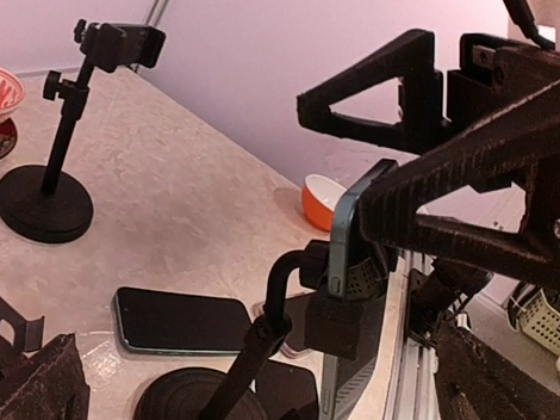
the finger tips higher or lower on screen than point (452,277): lower
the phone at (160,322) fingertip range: 30 centimetres
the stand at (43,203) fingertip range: 38 centimetres
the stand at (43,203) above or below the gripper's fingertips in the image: above
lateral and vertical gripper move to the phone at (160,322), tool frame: left by 9 centimetres, then down by 21 centimetres
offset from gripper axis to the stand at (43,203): left by 22 centimetres, then down by 14 centimetres
